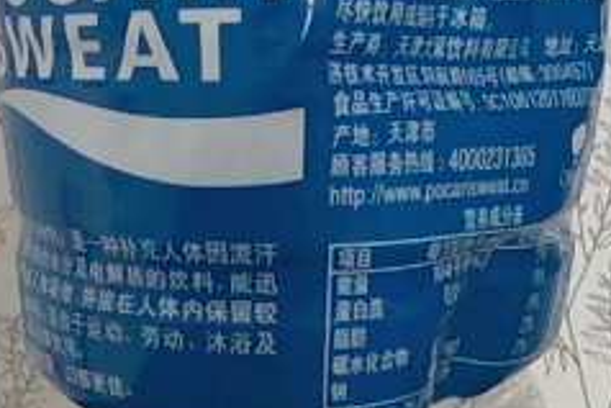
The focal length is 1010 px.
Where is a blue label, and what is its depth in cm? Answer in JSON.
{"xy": [296, 114], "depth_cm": 7.8}
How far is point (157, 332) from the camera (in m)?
0.09
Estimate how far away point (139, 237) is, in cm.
8.4
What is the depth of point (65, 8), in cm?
8.2
